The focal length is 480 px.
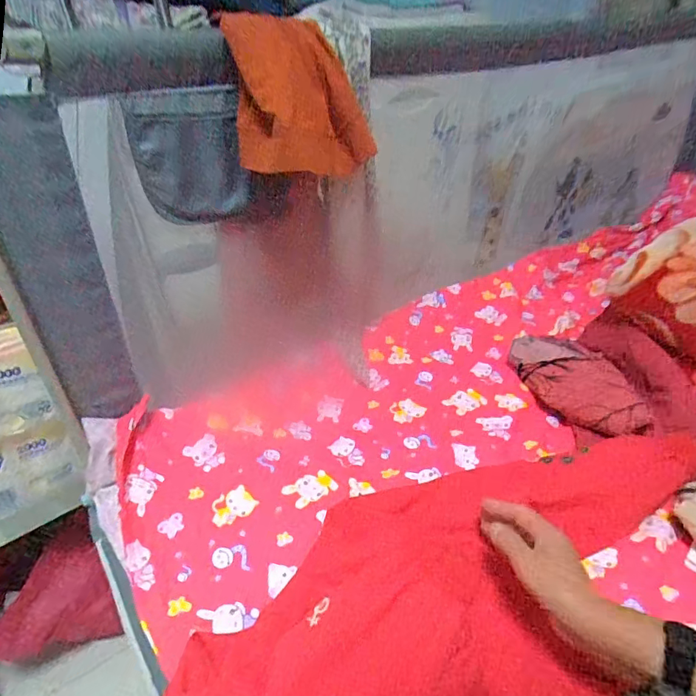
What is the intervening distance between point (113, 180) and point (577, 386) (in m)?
0.727

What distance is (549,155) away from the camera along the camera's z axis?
41.74 inches

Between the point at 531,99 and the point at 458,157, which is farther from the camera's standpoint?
the point at 458,157

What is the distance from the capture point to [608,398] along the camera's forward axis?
0.679m

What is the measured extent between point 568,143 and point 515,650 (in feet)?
3.200

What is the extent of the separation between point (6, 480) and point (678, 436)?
915mm

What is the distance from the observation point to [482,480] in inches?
24.46

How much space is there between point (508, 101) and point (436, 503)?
28.28 inches

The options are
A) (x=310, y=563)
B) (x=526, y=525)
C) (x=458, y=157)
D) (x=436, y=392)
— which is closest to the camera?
(x=526, y=525)

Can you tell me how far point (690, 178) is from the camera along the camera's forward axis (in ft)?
3.875

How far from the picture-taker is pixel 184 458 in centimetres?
63.7

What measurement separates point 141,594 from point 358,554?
233mm

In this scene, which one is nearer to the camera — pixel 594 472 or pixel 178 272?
pixel 594 472

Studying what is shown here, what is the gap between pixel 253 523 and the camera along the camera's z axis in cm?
57.8

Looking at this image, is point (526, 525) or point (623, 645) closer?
point (623, 645)

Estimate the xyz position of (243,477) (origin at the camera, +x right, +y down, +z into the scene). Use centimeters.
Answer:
(-13.5, 16.7, 61.9)

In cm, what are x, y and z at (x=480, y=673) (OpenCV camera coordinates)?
(12.4, 30.5, 44.9)

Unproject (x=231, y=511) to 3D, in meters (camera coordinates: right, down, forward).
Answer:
(-0.143, 0.200, 0.587)

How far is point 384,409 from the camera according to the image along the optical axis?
74.5 centimetres

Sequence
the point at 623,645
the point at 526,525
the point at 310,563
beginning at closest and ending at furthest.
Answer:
the point at 623,645 → the point at 526,525 → the point at 310,563

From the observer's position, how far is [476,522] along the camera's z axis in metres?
0.570

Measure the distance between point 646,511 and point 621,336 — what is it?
0.266 metres

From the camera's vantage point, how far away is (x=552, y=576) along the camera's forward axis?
1.383 ft
